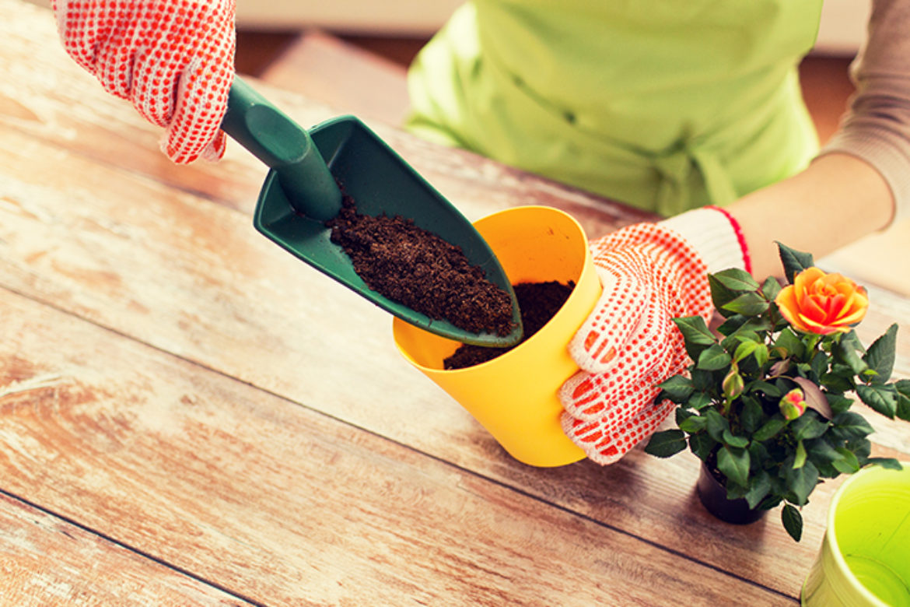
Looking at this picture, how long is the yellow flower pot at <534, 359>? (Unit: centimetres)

Roughly 13.9 cm.

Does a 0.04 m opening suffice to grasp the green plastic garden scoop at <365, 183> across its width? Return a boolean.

false

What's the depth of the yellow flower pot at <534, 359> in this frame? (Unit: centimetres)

45.8 cm, roughly.

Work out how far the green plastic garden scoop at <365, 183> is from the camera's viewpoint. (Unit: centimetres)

About 54.0 cm.

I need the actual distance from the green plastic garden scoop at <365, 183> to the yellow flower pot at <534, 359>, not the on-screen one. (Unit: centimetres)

roughly 16.4 cm

